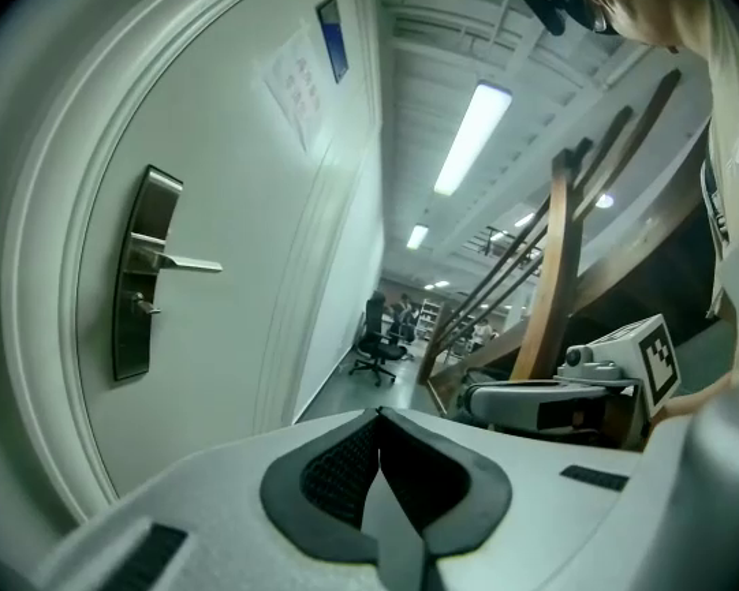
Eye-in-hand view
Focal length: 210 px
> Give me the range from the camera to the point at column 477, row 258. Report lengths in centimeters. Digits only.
336.0
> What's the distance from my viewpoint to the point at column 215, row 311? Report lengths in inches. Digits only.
16.3
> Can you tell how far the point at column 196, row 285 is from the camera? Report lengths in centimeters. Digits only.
34.5
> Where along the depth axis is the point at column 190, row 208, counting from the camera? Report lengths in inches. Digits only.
11.2
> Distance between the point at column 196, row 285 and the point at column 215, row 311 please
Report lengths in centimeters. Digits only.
9.2
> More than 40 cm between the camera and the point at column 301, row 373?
yep
